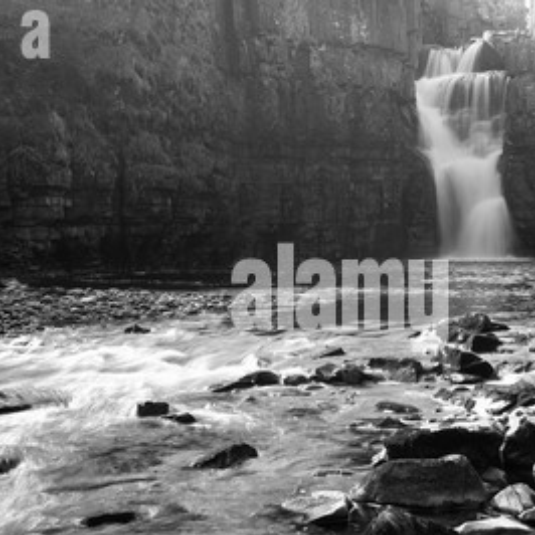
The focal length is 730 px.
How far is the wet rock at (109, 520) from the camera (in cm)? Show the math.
Endpoints: (80, 522), (137, 515)
Real size ≈ 40.7 cm
Size in the image = sqrt((137 - 80)^2 + (522 - 515)^2) = 57 px
Distance from the camera = focal length * real size / size in the image = 730 * 40.7 / 57 = 521.2 cm
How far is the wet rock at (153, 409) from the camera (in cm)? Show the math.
Endpoints: (136, 409), (170, 408)
Real size ≈ 38.4 cm
Size in the image = sqrt((170 - 136)^2 + (409 - 408)^2) = 34 px
Distance from the camera = focal length * real size / size in the image = 730 * 38.4 / 34 = 824.5 cm
